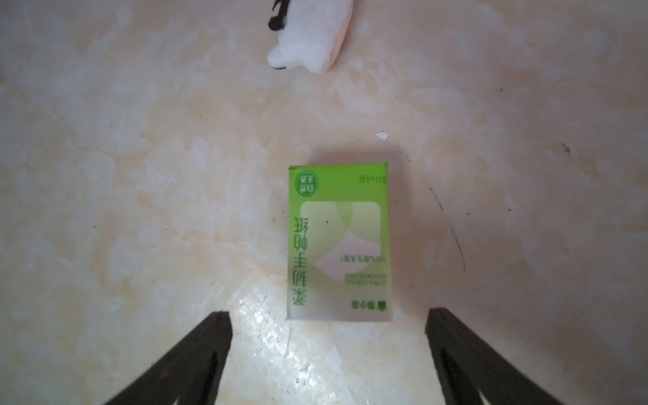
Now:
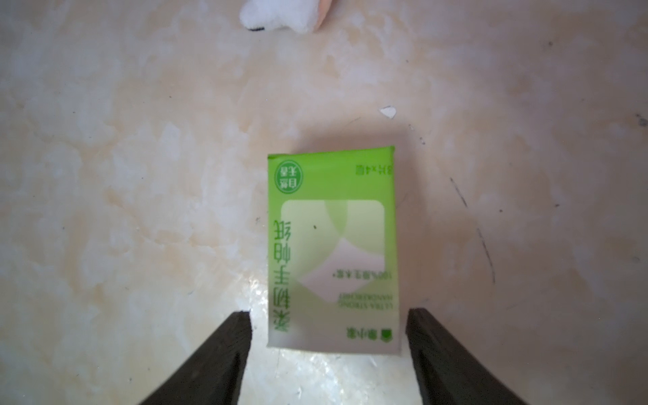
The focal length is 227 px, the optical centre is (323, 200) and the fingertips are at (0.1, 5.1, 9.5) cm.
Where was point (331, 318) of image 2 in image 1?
[339, 293]
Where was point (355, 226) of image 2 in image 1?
[358, 221]
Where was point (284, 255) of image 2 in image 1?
[302, 244]
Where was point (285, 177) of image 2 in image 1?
[304, 183]
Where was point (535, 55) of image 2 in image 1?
[491, 97]
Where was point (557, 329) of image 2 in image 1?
[512, 306]
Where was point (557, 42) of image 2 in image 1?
[506, 89]
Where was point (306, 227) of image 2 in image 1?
[320, 222]
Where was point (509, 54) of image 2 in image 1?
[472, 95]
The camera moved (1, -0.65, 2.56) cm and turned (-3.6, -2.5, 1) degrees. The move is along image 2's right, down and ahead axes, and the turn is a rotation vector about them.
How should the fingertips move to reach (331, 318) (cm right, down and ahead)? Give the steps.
In image 1: (339, 293)
Lens distortion: small
Corrected for the turn = (339, 293) rotated by (3.6, 2.5, -1) degrees = (350, 277)
Parallax in y = 277 − 318 = -41 px
Pixels from centre = 277 − 200 = 77 px
Depth = (focal length × move down − pixels from centre × move ahead) ÷ parallax = (227 × (-0.65) − 77 × 2.56) ÷ (-41) = (-147.55 − 197.12) ÷ (-41) = -344.67 ÷ (-41) = 8.4 cm
Right of the camera ≈ 0.3 cm
Down from the camera ≈ 4.1 cm
Offset = (right, down, depth) − fingertips = (0.3, 4.1, 8.4) − (0.1, 5.1, 9.5) = (0.2, -1.0, -1.1) cm
Would the fingertips close on that exact spot? maybe
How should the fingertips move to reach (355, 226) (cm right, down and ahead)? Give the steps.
In image 1: (358, 221)
Lens distortion: small
Corrected for the turn = (358, 221) rotated by (3.6, 2.5, -1) degrees = (368, 206)
Parallax in y = 206 − 226 = -20 px
Pixels from centre = 206 − 200 = 6 px
Depth = (focal length × move down − pixels from centre × move ahead) ÷ parallax = (227 × (-0.65) − 6 × 2.56) ÷ (-20) = (-147.55 − 15.36) ÷ (-20) = -162.91 ÷ (-20) = 8.1 cm
Right of the camera = (x − centre x) × depth ÷ focal length = (355 − 323) × 8.1 ÷ 227 = 1.1 cm
Down from the camera = (y − centre y) × depth ÷ focal length = (226 − 200) × 8.1 ÷ 227 = 0.9 cm
Offset = (right, down, depth) − fingertips = (1.1, 0.9, 8.1) − (0.1, 5.1, 9.5) = (1.0, -4.2, -1.4) cm
Would the fingertips close on that exact spot? no
